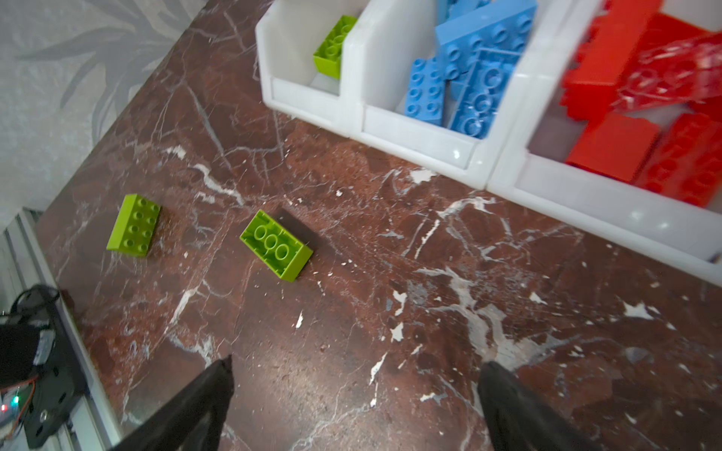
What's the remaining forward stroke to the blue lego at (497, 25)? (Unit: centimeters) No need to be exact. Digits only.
16
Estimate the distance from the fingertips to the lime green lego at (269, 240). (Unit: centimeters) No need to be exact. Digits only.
16
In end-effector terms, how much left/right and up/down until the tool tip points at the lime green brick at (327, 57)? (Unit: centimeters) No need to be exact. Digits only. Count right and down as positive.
(-2, -12)
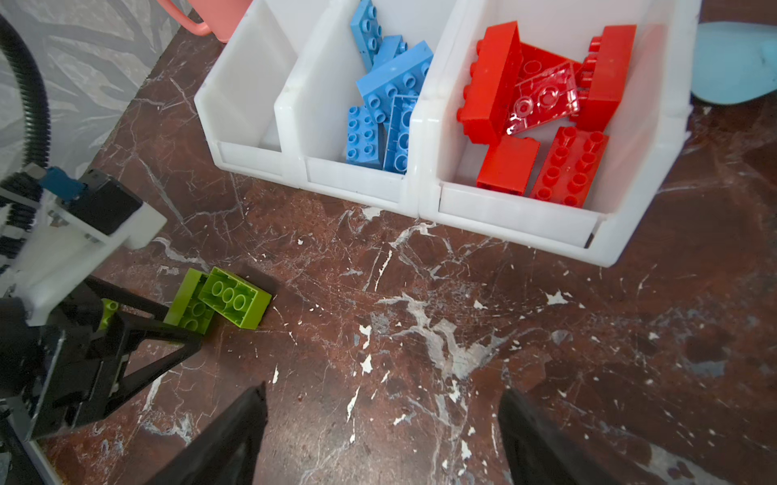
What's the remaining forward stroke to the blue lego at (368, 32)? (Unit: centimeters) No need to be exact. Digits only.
25
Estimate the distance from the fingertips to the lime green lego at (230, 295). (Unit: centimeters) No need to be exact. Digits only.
21
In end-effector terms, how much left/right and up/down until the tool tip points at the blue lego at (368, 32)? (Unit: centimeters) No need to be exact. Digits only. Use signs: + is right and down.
(-1, -14)
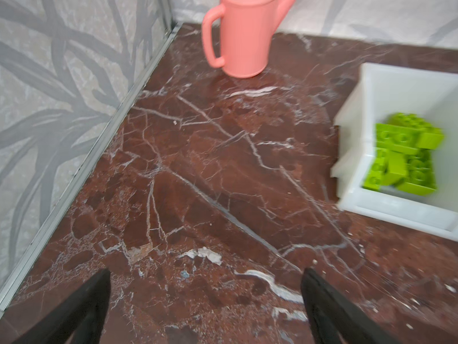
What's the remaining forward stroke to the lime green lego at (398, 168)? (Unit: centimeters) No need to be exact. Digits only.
15
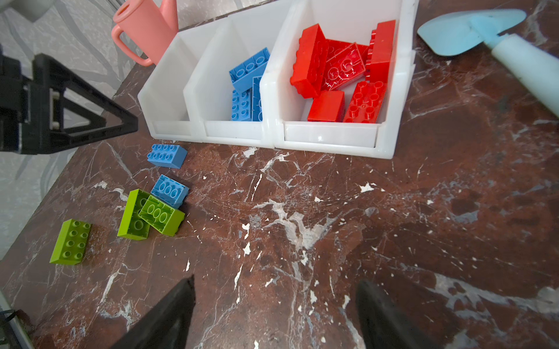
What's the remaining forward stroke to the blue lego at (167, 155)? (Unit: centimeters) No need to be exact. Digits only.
24
